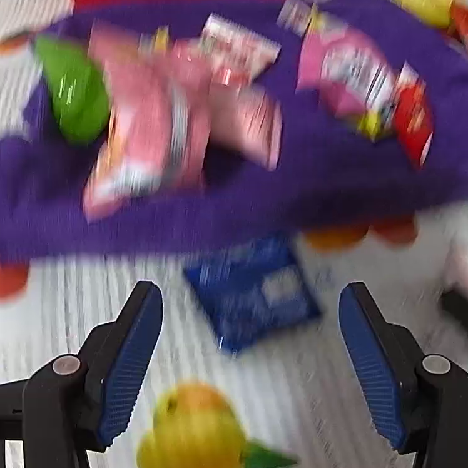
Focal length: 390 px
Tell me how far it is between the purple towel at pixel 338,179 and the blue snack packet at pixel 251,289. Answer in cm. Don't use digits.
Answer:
Eight centimetres
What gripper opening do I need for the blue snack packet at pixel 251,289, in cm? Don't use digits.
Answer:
Six centimetres
